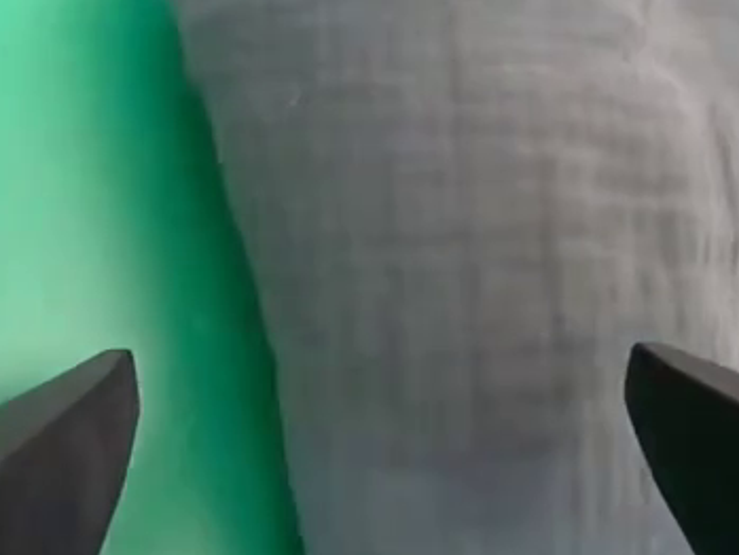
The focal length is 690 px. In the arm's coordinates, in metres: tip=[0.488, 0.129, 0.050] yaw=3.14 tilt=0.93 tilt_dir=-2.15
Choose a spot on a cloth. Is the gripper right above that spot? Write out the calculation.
Cloth: pixel (509, 134)
Spot straight below the gripper: (325, 398)
Error right in the image ≈ 0.011 m
Error up in the image ≈ 0.040 m
Image right, in the arm's axes = (cos(yaw), sin(yaw)) = (cos(3.14), sin(3.14)) = (-1.000, 0.002)
Image up, in the arm's axes = (-sin(yaw), cos(yaw)) = (-0.002, -1.000)
Move = error right × image right + error up × image up = 0.011 × (-1.000, 0.002) + 0.040 × (-0.002, -1.000) = (-0.011, -0.040) m
Target = tip + move = (0.488, 0.129) + (-0.011, -0.040) = (0.477, 0.089) m
Distance to move = √((-0.011)² + (-0.040)²) = 0.041 m
Lined up (within 0.02 m)? 0.041 ≥ 0.02, so no
